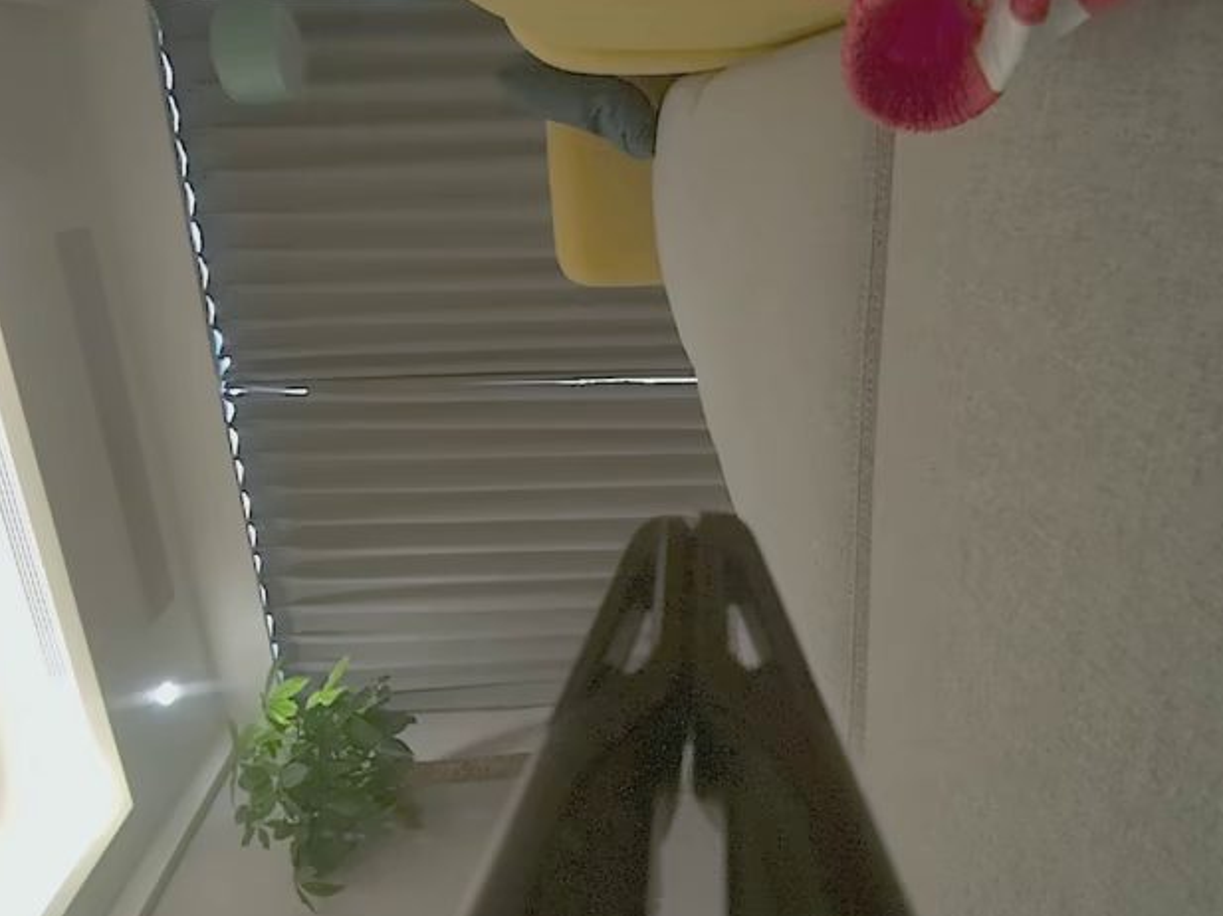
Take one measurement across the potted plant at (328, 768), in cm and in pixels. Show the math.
True span ≈ 71.5 cm
Edges: (245, 841), (396, 710)
Span in pixels = √((396 − 245)² + (841 − 710)²) = 200 px
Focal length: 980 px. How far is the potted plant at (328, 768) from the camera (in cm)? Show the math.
Depth = focal length × true span ÷ span in pixels = 980 × 71.5 ÷ 200 = 350.4 cm
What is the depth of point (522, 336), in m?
3.913
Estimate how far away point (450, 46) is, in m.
3.511
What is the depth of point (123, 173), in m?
3.582
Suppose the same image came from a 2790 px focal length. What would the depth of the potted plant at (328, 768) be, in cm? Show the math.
Depth = focal length × true span ÷ span in pixels = 2790 × 71.5 ÷ 200 = 997.4 cm
